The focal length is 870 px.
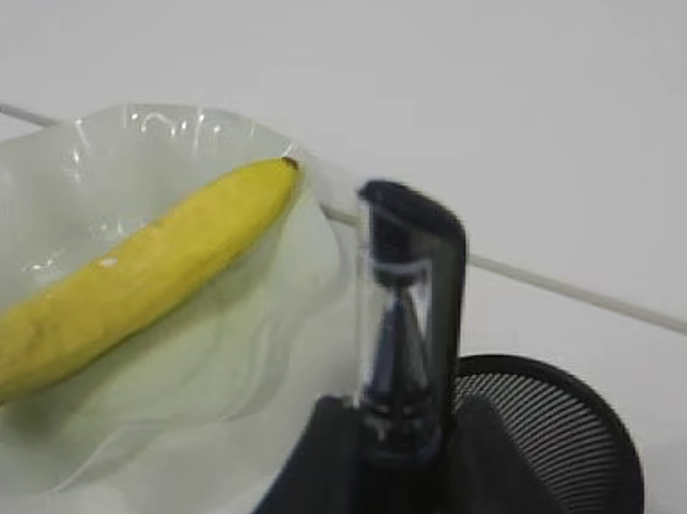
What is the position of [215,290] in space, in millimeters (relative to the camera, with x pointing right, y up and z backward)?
(-64, -16, -443)

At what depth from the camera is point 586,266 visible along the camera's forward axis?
42.0cm

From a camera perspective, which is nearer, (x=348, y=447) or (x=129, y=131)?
(x=348, y=447)

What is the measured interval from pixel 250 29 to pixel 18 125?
16.6 centimetres

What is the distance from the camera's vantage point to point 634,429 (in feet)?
1.17

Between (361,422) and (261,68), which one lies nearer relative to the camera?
(361,422)

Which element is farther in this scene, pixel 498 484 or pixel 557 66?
pixel 557 66

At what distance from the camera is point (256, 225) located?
0.42 meters

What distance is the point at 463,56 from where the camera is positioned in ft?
1.81

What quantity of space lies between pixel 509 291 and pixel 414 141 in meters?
0.13

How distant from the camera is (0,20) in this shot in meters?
0.69

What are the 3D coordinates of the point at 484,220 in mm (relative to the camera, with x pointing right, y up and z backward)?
(74, 19, -454)

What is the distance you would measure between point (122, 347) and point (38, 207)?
10.0cm

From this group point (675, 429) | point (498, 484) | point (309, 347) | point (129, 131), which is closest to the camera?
point (498, 484)

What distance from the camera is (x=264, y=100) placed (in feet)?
1.84

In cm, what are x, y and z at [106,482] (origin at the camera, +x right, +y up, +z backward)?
(-10.1, -9.6, -38.7)

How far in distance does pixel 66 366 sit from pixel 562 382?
0.785 ft

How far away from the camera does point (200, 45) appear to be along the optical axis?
2.020 feet

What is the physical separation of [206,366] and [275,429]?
49 mm

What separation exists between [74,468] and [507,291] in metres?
0.21

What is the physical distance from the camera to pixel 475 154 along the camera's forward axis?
1.606 feet

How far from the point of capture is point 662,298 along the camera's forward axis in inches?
15.65

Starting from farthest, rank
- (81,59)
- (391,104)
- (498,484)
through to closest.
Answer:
1. (81,59)
2. (391,104)
3. (498,484)
